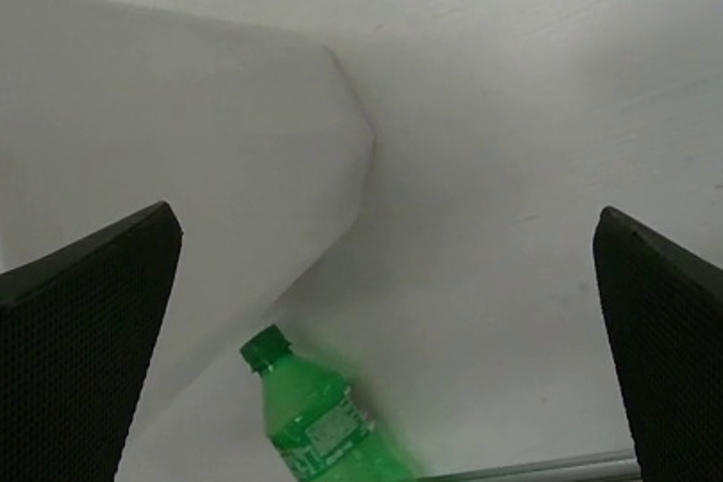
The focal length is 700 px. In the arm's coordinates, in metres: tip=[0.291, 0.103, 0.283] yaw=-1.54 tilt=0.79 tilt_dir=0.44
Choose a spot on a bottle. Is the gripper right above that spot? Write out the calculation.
Bottle: at (340, 459)
Where the gripper would land: (581, 98)
Error right in the image ≈ -0.131 m
Error up in the image ≈ -0.230 m
Image right, in the arm's axes = (cos(yaw), sin(yaw)) = (cos(-1.54), sin(-1.54)) = (0.031, -1.000)
Image up, in the arm's axes = (-sin(yaw), cos(yaw)) = (1.000, 0.031)
Move = error right × image right + error up × image up = -0.131 × (0.031, -1.000) + (-0.230) × (1.000, 0.031) = (-0.234, 0.124) m
New position = tip + move = (0.291, 0.103) + (-0.234, 0.124) = (0.057, 0.227) m
Distance to move = √((-0.234)² + 0.124²) = 0.265 m
Lined up (within 0.02 m)? 0.265 ≥ 0.02, so no
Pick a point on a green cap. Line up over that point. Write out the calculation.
Green cap: at (268, 343)
Where the gripper would land: (581, 98)
Error right in the image ≈ -0.192 m
Error up in the image ≈ -0.170 m
Image right, in the arm's axes = (cos(yaw), sin(yaw)) = (cos(-1.54), sin(-1.54)) = (0.031, -1.000)
Image up, in the arm's axes = (-sin(yaw), cos(yaw)) = (1.000, 0.031)
Move = error right × image right + error up × image up = -0.192 × (0.031, -1.000) + (-0.170) × (1.000, 0.031) = (-0.176, 0.187) m
New position = tip + move = (0.291, 0.103) + (-0.176, 0.187) = (0.115, 0.290) m
Distance to move = √((-0.176)² + 0.187²) = 0.257 m
Already lined up (within 0.02 m)? 0.257 ≥ 0.02, so no
